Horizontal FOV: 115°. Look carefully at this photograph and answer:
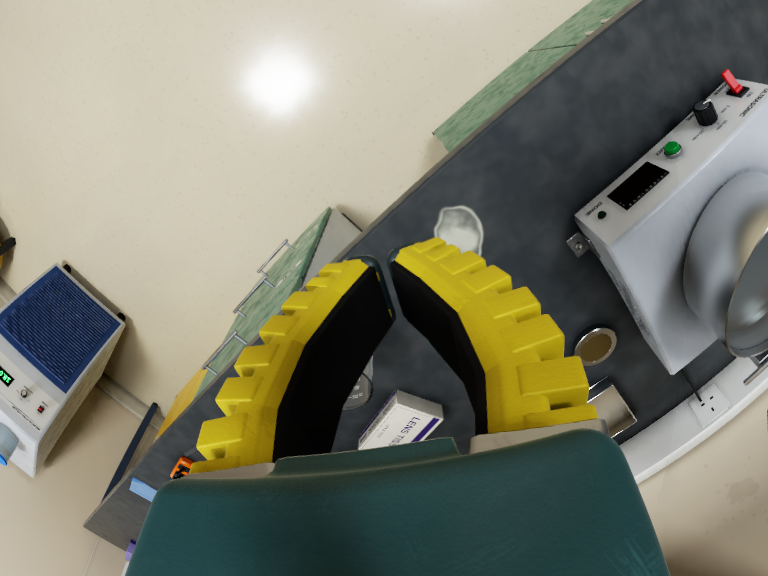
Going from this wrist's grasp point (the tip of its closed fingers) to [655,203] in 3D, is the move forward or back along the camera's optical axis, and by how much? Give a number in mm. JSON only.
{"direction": "forward", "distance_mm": 159}

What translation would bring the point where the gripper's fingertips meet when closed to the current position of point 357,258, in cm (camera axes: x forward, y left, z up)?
(-0.7, 1.2, 1.0)

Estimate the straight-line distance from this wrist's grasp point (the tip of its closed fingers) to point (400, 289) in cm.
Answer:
1.0

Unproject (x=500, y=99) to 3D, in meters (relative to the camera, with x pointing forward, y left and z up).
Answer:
(0.794, -0.272, 0.440)

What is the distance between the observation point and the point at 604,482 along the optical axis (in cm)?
3.7

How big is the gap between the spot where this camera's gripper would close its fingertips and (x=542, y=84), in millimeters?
323

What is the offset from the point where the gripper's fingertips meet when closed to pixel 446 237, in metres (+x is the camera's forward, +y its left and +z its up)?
(0.281, -0.067, 0.056)

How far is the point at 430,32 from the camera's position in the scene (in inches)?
38.98

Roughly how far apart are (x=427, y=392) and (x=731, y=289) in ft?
1.376

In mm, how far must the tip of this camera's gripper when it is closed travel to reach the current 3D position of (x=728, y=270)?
331

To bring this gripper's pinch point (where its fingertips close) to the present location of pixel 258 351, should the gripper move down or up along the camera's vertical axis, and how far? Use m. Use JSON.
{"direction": "down", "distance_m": 0.018}

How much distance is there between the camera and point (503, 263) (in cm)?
43.7

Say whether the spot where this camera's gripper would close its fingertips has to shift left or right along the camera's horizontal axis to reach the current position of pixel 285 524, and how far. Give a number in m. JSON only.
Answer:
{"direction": "left", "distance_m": 0.016}

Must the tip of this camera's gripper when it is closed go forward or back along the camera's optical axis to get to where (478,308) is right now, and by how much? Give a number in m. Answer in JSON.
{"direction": "back", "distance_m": 0.050}

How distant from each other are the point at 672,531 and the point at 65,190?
2234 mm

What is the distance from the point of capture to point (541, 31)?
0.963m

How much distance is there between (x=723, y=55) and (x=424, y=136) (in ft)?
3.132

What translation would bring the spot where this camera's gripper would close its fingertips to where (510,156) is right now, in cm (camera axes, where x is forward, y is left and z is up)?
(23.2, -13.0, 13.8)

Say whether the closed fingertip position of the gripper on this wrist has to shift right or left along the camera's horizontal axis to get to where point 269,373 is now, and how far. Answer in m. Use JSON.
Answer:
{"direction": "left", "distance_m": 0.031}

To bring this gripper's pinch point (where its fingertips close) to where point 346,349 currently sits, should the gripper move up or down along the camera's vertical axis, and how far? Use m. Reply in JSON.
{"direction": "down", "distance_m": 0.019}
